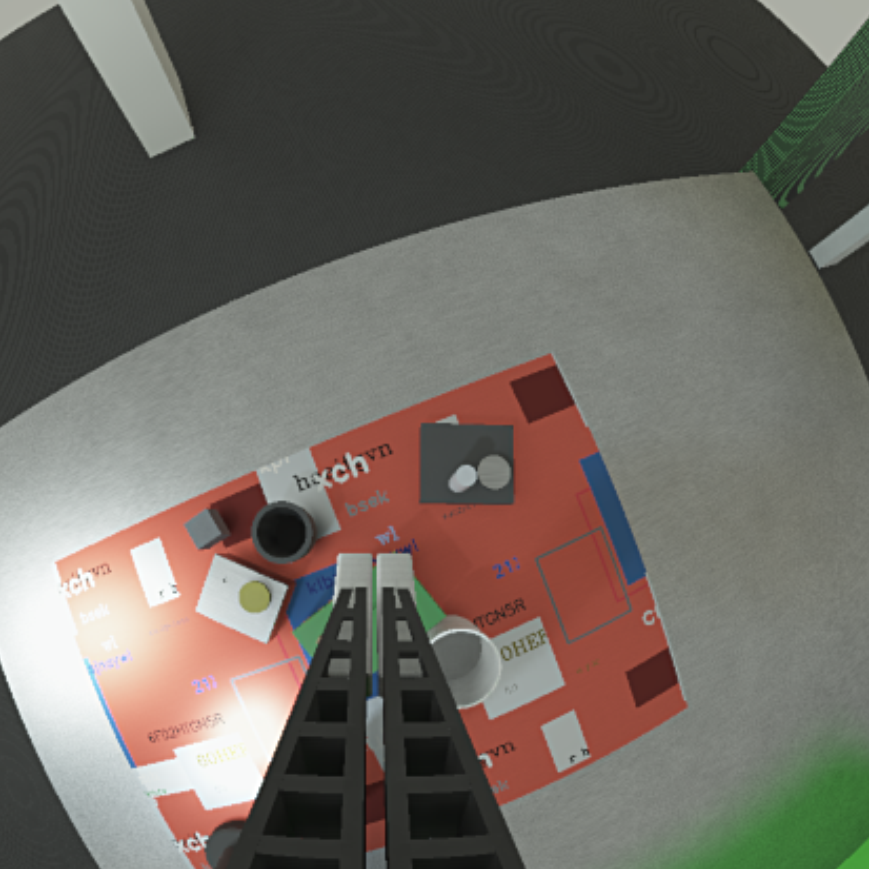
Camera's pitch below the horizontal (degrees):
77
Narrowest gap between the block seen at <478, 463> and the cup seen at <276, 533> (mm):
97
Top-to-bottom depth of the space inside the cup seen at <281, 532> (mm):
52
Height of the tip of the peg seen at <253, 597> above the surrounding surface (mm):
7
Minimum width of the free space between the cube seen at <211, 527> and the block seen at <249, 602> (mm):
14
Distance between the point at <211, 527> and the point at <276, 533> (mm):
63
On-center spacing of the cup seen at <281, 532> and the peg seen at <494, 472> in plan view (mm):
194
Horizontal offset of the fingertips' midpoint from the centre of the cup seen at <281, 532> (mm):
92
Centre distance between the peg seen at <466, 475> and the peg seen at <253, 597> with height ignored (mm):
208
